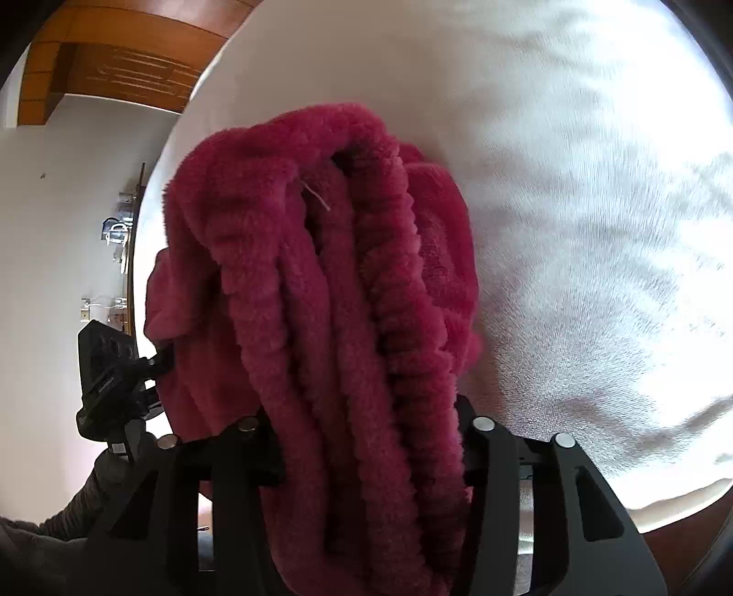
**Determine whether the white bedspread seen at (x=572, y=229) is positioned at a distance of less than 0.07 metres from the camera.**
No

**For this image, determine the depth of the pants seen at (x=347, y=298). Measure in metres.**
Close to 0.08 metres.

